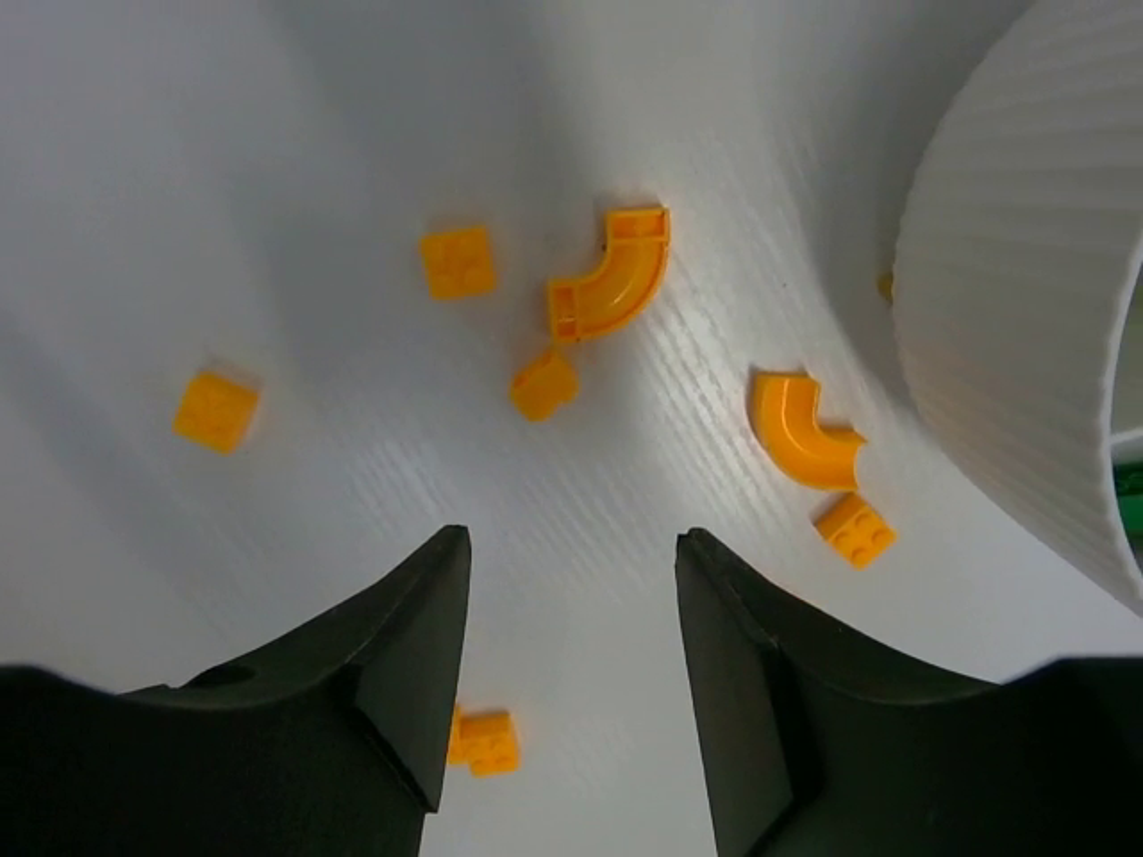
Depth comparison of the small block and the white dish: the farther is the small block.
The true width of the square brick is 2.0 cm.
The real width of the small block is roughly 1.8 cm.
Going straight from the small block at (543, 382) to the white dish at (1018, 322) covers 10.6 cm.
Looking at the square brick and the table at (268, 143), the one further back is the square brick.
